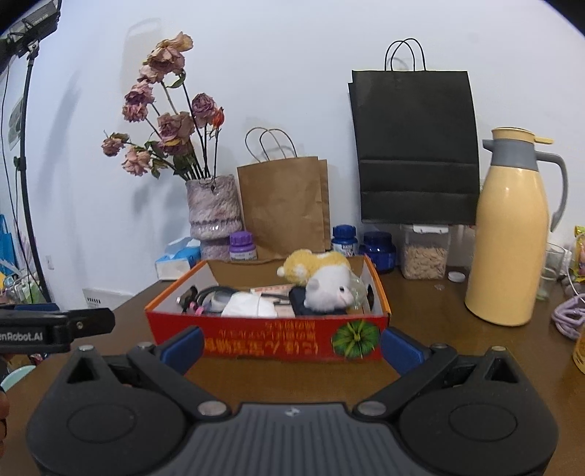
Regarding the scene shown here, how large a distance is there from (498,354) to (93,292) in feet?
4.579

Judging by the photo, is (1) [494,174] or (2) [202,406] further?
(1) [494,174]

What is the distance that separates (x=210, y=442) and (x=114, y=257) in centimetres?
111.4

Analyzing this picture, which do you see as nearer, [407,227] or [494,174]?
[494,174]

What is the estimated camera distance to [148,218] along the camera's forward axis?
807 mm

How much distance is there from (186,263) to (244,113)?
0.410m

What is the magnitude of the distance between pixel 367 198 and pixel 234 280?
31.6 cm

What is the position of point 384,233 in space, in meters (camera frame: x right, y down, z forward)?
(0.212, -0.071, 0.609)

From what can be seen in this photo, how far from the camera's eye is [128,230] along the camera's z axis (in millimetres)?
849

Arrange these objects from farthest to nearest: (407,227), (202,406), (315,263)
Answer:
(407,227) > (315,263) > (202,406)

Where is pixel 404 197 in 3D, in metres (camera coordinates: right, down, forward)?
(0.218, -0.131, 0.492)

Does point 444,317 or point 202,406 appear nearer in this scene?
point 202,406

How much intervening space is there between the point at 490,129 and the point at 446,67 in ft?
0.603

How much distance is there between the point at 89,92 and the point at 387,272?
4.186 feet

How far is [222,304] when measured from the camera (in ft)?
1.442

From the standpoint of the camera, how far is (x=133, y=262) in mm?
890

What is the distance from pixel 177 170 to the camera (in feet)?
1.924

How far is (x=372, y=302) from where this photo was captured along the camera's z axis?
392 mm

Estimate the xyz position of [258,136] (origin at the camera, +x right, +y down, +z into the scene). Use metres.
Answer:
(-0.089, -0.324, 0.633)

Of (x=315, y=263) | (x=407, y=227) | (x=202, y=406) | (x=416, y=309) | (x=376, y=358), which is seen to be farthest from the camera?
(x=407, y=227)

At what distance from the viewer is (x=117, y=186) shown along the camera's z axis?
2.626ft

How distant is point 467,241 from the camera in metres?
0.583

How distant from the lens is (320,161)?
591 millimetres
